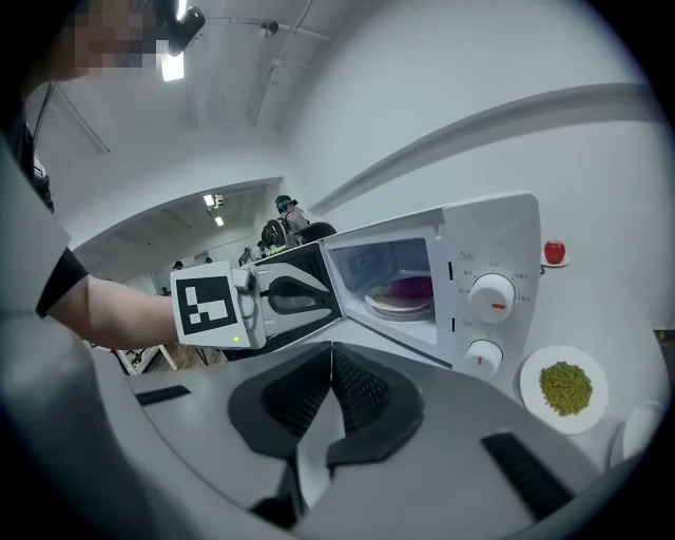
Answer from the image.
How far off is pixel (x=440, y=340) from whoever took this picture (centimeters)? 21.1
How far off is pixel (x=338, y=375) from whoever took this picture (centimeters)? 9.4
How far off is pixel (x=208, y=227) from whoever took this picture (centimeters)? 431.0
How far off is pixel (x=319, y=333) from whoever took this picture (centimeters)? 44.9
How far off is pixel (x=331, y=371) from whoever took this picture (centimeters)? 10.0
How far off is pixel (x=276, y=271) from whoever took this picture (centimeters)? 21.5
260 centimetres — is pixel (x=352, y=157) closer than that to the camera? yes
